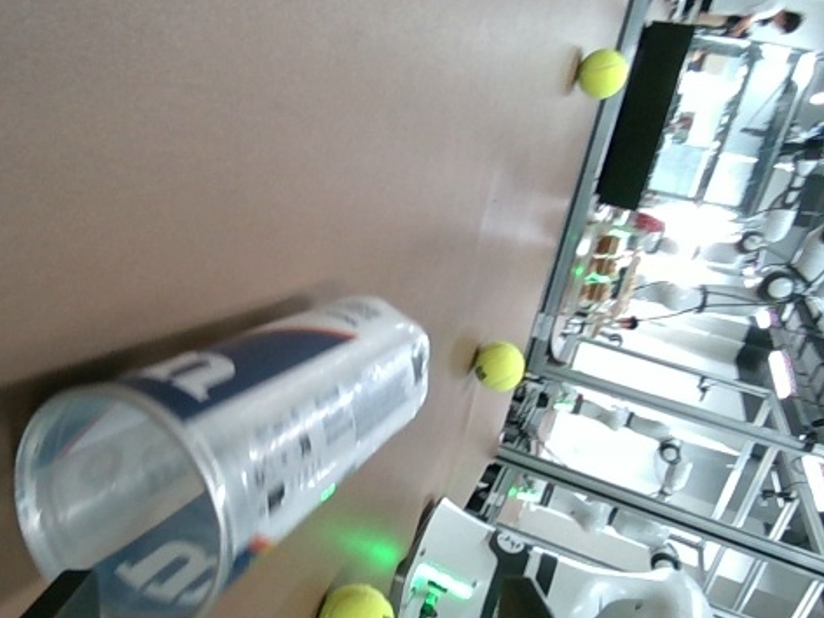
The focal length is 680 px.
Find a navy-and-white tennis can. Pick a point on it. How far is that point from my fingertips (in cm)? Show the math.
Where the fingertips would meet: pixel (299, 614), depth ≈ 16.4 cm
Navy-and-white tennis can: pixel (159, 473), depth ≈ 19.9 cm
Forward = object depth - fingertip depth = 19.9 - 16.4 = 3.5 cm
Right of the fingertips ≈ -4.3 cm
Down from the fingertips ≈ -2.8 cm
Straight-line distance = sqrt(forward^2 + right^2 + down^2) = sqrt(3.5^2 + (-4.3)^2 + (-2.8)^2) = 6.2 cm
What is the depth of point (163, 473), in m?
0.199
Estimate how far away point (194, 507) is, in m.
0.194
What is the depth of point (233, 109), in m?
0.245
